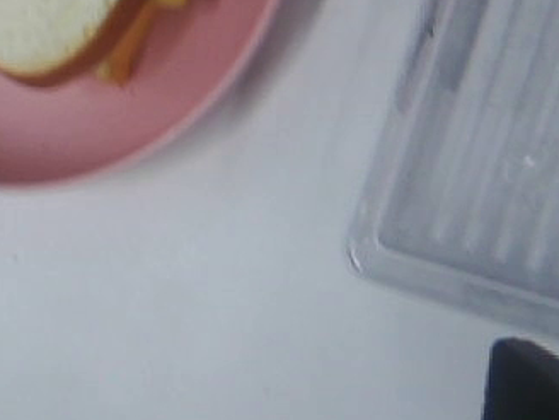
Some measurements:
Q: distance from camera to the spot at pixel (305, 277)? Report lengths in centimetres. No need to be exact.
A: 32 cm
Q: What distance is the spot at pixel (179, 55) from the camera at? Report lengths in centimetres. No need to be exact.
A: 32 cm
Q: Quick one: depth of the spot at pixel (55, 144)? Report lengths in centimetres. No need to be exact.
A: 32 cm
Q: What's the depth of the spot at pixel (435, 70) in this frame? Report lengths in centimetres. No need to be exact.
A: 31 cm
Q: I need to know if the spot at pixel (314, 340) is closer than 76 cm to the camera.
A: yep
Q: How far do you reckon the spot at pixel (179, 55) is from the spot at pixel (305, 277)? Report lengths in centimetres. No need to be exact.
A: 10 cm
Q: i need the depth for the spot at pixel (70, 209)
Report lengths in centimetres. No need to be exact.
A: 33 cm
